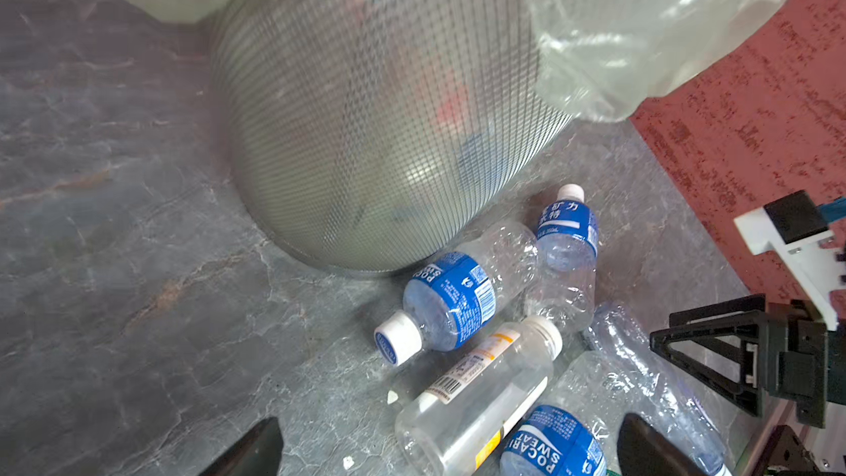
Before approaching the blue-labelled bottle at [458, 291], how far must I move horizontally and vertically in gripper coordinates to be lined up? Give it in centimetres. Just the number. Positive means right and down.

(+0.9, +5.7)

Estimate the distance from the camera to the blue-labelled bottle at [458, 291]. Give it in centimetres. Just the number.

25.3

